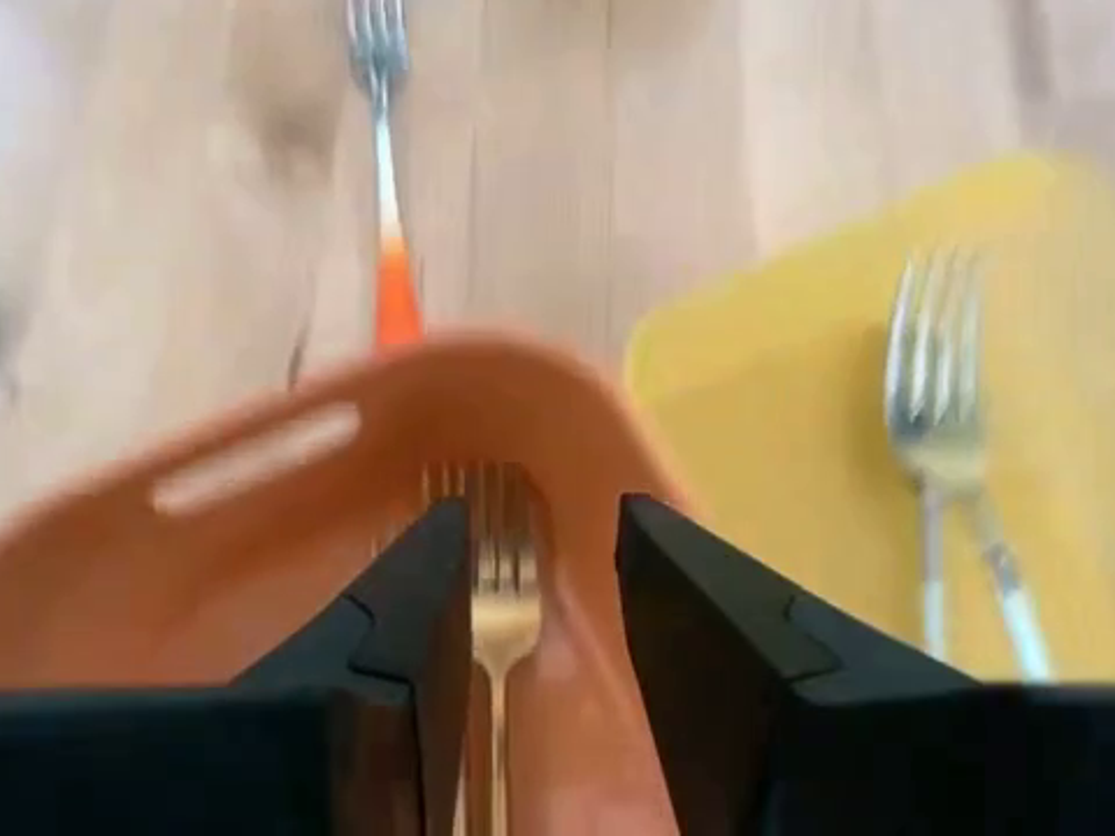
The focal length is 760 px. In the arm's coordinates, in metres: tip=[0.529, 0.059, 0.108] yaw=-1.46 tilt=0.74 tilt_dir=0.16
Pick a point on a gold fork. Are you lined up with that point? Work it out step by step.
Gold fork: pixel (505, 584)
Where the gripper would land if it went straight down: (516, 629)
Gap right in the picture ≈ -0.002 m
Gap up in the picture ≈ 0.011 m
Picture right, in the arm's axes = (cos(yaw), sin(yaw)) = (cos(-1.46), sin(-1.46)) = (0.111, -0.994)
Picture up, in the arm's axes = (-sin(yaw), cos(yaw)) = (0.994, 0.111)
Move = gap right * picture right + gap up * picture up = -0.002 * (0.111, -0.994) + 0.011 * (0.994, 0.111) = (0.011, 0.003) m
New position = tip + move = (0.529, 0.059) + (0.011, 0.003) = (0.540, 0.062) m
Length of the move = sqrt(0.011^2 + 0.003^2) = 0.011 m
Lined up (within 0.02 m)? 0.011 < 0.02, so yes
